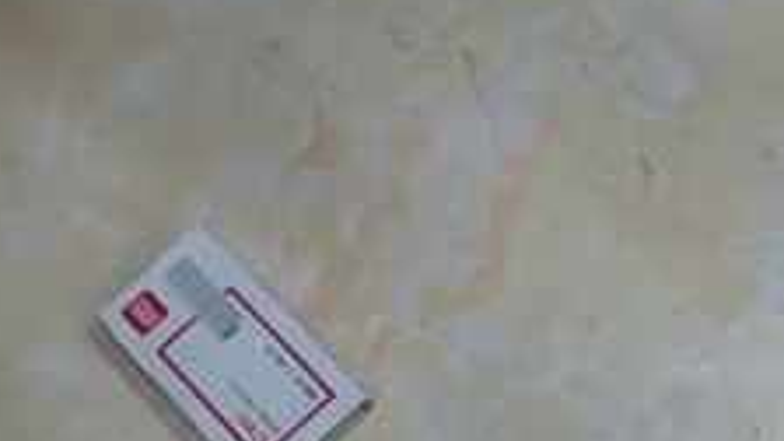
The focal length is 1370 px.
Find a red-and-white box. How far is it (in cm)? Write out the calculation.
Location: (201, 327)
Edges: (179, 412), (287, 312)
Apparent size = sqrt((287 - 179)**2 + (412 - 312)**2) = 147 px
Actual size ~ 3.8 cm
Distance from the camera = focal length * actual size / apparent size = 1370 * 3.8 / 147 = 35.4 cm
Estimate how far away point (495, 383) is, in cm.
36.1
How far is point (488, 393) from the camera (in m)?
0.36
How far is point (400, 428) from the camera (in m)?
0.36
